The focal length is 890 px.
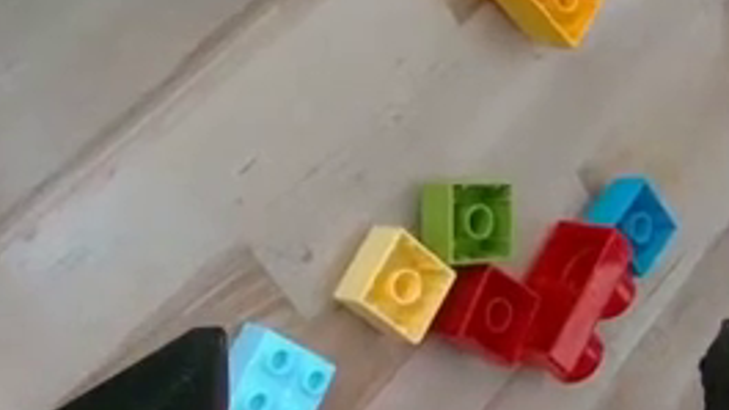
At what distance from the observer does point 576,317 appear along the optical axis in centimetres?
36.1

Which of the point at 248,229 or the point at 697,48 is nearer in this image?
the point at 248,229

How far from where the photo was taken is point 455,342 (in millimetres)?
367

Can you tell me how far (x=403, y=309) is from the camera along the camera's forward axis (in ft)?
1.083

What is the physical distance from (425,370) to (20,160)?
6.84 inches

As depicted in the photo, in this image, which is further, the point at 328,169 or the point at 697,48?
the point at 697,48

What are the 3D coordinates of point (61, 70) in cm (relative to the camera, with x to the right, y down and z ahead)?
(-9.6, -4.3, 28.4)

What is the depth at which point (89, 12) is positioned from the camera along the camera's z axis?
288 millimetres

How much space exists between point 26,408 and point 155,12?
0.441 feet

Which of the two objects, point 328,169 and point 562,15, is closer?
point 328,169

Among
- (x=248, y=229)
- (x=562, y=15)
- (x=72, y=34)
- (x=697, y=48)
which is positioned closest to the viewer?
(x=72, y=34)

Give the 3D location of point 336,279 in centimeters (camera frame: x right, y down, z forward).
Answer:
(-1.0, 2.8, 33.8)

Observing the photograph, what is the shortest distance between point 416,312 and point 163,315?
91mm

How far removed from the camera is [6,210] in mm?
277

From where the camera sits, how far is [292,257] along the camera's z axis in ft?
1.076

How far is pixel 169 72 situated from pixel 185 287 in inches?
2.88

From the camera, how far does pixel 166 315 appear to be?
0.304m

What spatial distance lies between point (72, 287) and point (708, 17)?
0.334m

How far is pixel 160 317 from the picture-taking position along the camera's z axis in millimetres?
303

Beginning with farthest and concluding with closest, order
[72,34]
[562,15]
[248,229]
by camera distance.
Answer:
[562,15], [248,229], [72,34]

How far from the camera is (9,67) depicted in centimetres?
27.6

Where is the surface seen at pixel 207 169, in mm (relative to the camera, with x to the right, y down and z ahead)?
(-54, -12, 310)

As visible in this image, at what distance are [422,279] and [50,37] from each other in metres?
0.153
